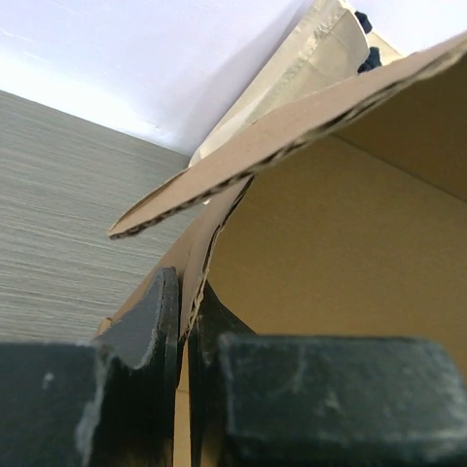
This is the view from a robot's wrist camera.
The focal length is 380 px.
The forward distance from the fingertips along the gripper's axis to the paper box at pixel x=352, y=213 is 3.5 cm.
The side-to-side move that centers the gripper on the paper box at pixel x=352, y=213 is 7.6 cm to the right.
